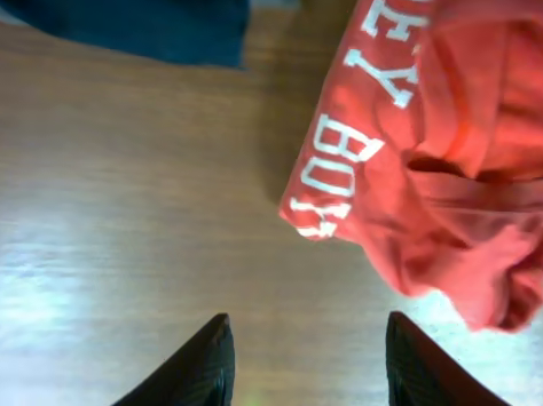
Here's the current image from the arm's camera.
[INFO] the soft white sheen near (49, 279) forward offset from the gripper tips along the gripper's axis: 5.4 in
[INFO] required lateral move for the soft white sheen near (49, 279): left
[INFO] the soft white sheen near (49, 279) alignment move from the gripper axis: left 7.2 in and down 3.6 in
